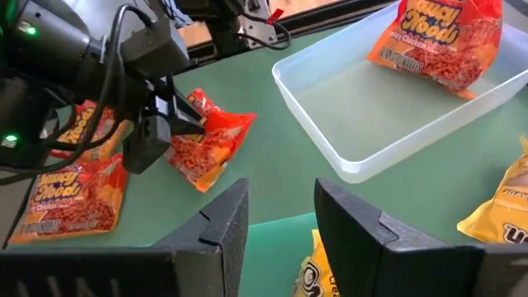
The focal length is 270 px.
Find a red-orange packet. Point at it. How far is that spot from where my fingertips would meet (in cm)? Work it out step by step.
Where the fingertips would meet: at (287, 194), depth ≈ 10.9 cm
Red-orange packet: at (199, 153), depth ≈ 34.8 cm
Forward = object depth - fingertip depth = 34.8 - 10.9 = 23.9 cm
Right of the fingertips ≈ -9.1 cm
Down from the fingertips ≈ -1.2 cm
Straight-line distance = √(forward² + right² + down²) = √(23.9² + (-9.1)² + (-1.2)²) = 25.6 cm
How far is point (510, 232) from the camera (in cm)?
23.4
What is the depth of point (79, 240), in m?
0.364
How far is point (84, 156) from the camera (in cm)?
41.5
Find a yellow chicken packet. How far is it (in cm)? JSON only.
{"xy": [496, 223], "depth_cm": 24.0}
